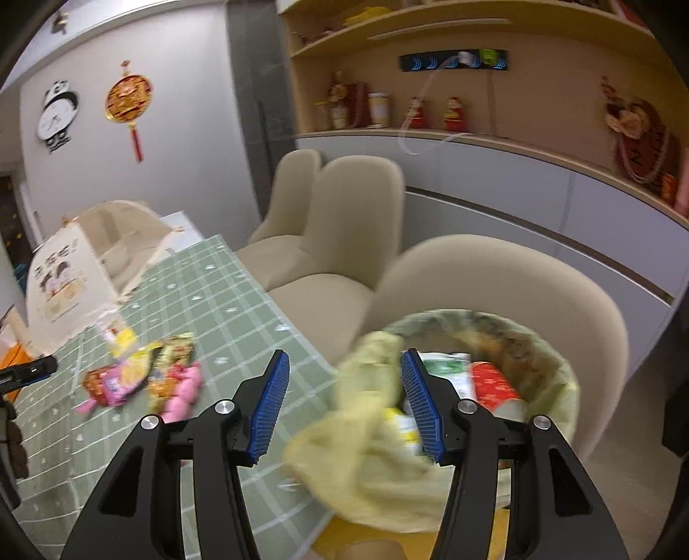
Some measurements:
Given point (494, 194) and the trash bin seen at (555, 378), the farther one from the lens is point (494, 194).
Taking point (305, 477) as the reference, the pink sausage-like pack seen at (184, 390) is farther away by 0.105 m.
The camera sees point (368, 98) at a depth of 1.090 m.
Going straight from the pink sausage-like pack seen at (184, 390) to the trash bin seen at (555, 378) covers 0.407 m.
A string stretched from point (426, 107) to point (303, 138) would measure 0.633 m.
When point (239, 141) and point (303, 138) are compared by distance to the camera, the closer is point (303, 138).
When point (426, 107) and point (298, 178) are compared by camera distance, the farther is point (298, 178).
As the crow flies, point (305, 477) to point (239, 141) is 2.227 m.
